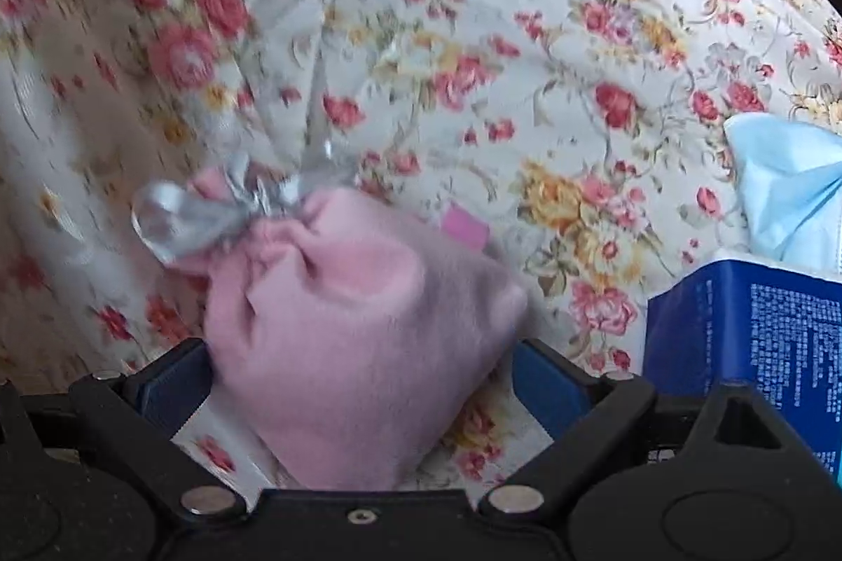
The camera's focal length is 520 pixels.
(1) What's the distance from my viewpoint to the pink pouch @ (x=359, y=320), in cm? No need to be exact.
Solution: 12 cm
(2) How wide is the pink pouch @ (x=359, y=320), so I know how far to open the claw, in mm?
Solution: 76 mm
